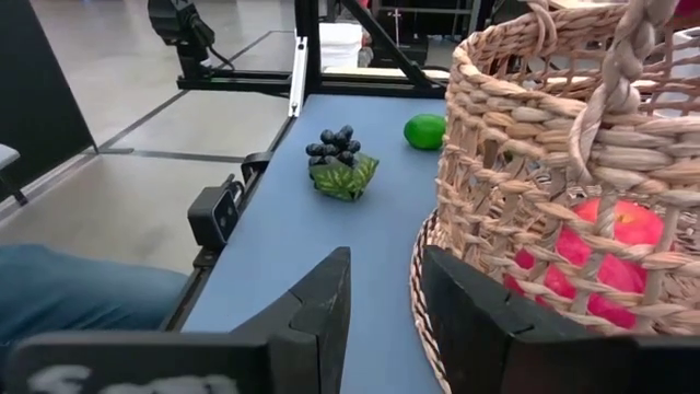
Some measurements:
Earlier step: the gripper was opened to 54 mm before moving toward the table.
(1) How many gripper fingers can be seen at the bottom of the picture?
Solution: Two
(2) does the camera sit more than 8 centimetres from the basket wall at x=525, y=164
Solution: Yes.
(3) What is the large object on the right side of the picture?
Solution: A woven basket
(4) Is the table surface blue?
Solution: Yes
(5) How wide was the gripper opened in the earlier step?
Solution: The gripper was opened to 54 mm.
